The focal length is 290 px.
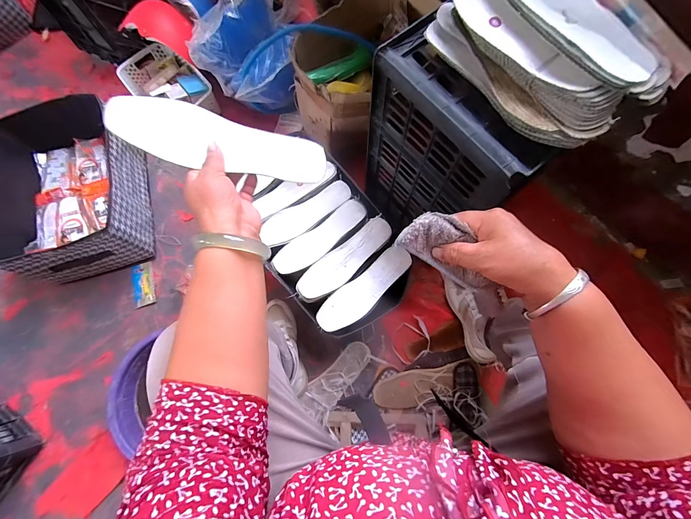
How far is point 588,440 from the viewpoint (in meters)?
0.261

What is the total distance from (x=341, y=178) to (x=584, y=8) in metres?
0.469

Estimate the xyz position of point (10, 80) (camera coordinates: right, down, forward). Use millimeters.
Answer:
(-1203, -642, 1058)

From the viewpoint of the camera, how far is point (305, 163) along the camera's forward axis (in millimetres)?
377

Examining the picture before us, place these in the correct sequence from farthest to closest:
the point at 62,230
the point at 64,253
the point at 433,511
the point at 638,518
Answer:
the point at 62,230, the point at 64,253, the point at 638,518, the point at 433,511

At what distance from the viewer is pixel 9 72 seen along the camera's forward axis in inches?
42.19

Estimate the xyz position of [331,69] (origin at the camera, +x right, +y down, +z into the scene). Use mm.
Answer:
(-36, -492, 765)

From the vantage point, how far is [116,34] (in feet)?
2.994

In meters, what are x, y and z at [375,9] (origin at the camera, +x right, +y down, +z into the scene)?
(0.080, -0.661, 0.780)

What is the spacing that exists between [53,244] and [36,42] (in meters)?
0.909

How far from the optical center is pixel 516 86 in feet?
1.225

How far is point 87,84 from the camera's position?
104.0 cm

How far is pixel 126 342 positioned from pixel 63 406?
0.188m

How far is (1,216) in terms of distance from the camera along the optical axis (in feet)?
2.400

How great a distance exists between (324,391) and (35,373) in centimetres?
77.2

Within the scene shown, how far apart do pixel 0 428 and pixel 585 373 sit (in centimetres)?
118.0

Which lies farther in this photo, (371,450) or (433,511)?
(371,450)

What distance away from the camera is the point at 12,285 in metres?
0.863

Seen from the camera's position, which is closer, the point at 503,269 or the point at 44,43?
the point at 503,269

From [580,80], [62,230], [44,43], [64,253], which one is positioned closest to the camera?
[580,80]

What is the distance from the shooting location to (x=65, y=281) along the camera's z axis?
32.35 inches

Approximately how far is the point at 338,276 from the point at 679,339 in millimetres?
876

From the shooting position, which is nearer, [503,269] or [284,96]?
[503,269]
